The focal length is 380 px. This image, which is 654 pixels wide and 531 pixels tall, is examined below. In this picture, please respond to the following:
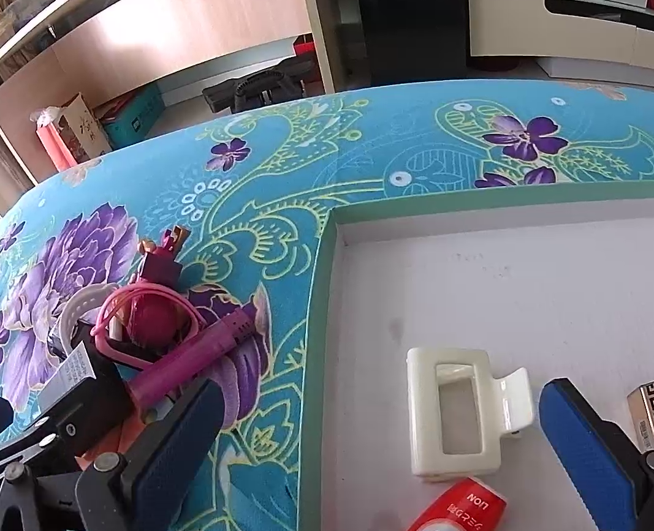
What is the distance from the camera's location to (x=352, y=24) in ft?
3.95

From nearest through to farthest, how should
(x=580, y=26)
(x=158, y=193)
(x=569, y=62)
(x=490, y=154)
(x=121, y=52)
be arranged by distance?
(x=490, y=154) → (x=158, y=193) → (x=580, y=26) → (x=569, y=62) → (x=121, y=52)

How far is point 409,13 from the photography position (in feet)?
3.08

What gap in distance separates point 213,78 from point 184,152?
139.6 centimetres

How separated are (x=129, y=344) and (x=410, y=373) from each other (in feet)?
0.51

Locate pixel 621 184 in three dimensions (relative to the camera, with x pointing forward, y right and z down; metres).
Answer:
(0.169, 0.172, -0.050)

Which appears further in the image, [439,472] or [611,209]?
[611,209]

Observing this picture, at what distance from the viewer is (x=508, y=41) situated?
0.97 meters

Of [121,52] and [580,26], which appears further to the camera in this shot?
[121,52]

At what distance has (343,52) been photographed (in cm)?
115.2

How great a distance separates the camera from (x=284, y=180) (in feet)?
0.90

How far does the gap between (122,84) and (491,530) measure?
177.4cm

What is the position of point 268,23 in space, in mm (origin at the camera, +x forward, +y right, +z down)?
(1139, -240, -863)

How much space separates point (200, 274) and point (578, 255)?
0.24m

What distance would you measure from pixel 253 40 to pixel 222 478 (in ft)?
4.64

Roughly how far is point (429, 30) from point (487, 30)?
0.646 ft

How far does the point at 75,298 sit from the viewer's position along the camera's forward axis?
204 mm

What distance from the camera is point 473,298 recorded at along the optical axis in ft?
0.60

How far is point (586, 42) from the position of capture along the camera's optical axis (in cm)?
88.7

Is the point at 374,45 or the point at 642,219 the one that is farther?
the point at 374,45

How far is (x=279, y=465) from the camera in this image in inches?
6.24

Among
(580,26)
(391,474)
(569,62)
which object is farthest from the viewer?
(569,62)

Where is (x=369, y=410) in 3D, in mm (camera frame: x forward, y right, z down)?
(162, 18, 66)
